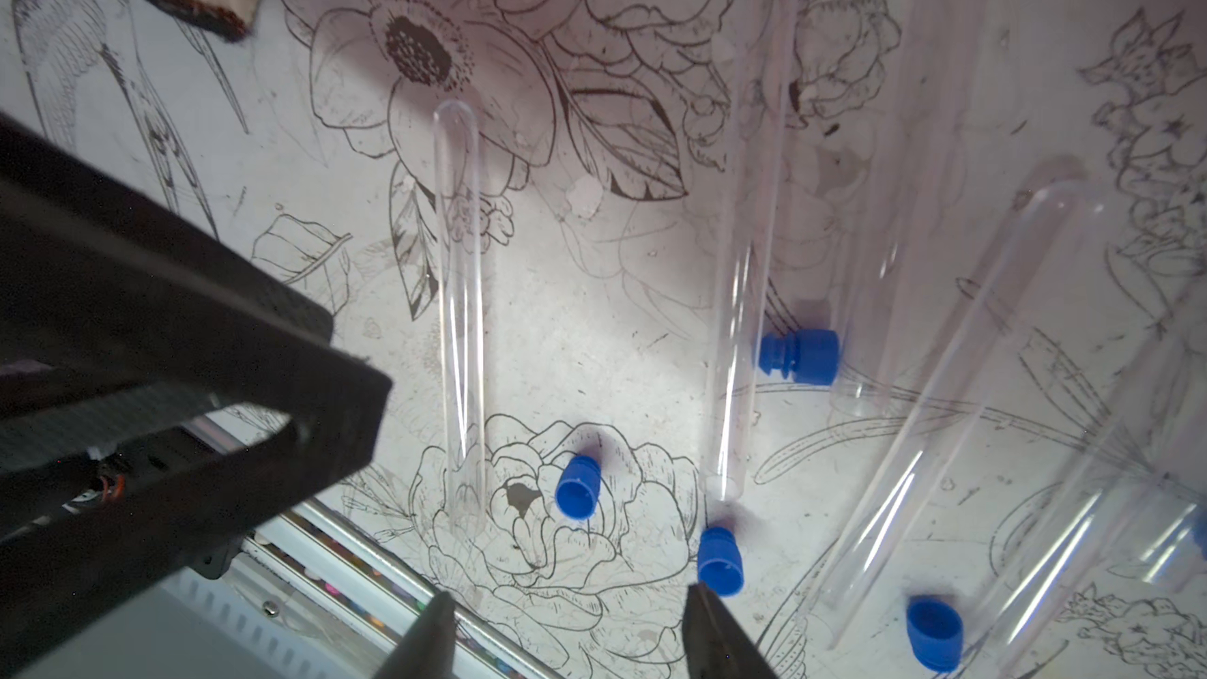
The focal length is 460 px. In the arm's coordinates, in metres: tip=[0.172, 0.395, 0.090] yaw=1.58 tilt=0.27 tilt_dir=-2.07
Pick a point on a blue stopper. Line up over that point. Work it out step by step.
Blue stopper: at (580, 478)
Spot straight below the gripper: (628, 431)
Error right in the picture ≈ -0.014 m
Error up in the picture ≈ -0.009 m
Picture right, in the arm's axes = (cos(yaw), sin(yaw)) = (cos(1.58), sin(1.58)) = (-0.009, 1.000)
Picture up, in the arm's axes = (-sin(yaw), cos(yaw)) = (-1.000, -0.009)
Move = error right × picture right + error up × picture up = -0.014 × (-0.009, 1.000) + (-0.009) × (-1.000, -0.009) = (0.009, -0.014) m
Target = tip + move = (0.172, 0.395) + (0.009, -0.014) = (0.181, 0.381) m
Distance to move = √(0.009² + (-0.014)²) = 0.017 m
Lined up already (within 0.02 m)? 0.017 < 0.02, so yes
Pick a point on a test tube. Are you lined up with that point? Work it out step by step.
Test tube: at (763, 26)
Spot straight below the gripper: (628, 431)
Error right in the picture ≈ 0.031 m
Error up in the picture ≈ 0.117 m
Picture right, in the arm's axes = (cos(yaw), sin(yaw)) = (cos(1.58), sin(1.58)) = (-0.009, 1.000)
Picture up, in the arm's axes = (-sin(yaw), cos(yaw)) = (-1.000, -0.009)
Move = error right × picture right + error up × picture up = 0.031 × (-0.009, 1.000) + 0.117 × (-1.000, -0.009) = (-0.117, 0.030) m
Target = tip + move = (0.172, 0.395) + (-0.117, 0.030) = (0.055, 0.425) m
Distance to move = √((-0.117)² + 0.030²) = 0.121 m
Lined up (within 0.02 m)? 0.121 ≥ 0.02, so no
